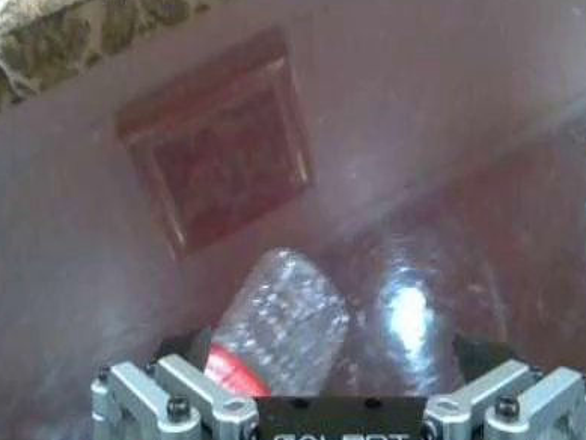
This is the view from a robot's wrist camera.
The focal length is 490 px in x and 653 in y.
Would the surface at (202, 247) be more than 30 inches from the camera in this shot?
No.
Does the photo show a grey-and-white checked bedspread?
No.
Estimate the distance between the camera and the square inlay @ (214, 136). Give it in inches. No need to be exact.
Around 19 inches.
